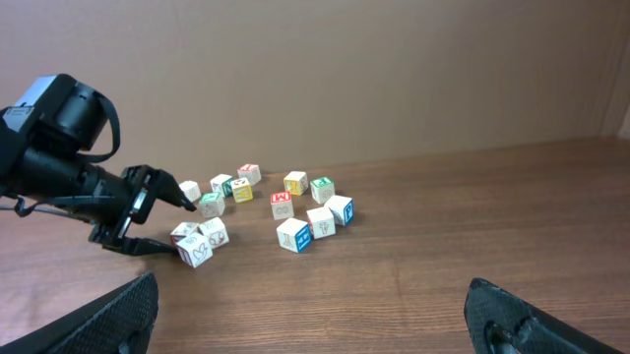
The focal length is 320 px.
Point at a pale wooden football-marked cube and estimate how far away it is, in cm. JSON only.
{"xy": [193, 246], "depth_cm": 40.4}
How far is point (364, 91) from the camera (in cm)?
57.4
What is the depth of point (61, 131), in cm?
31.4
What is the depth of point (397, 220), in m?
0.441
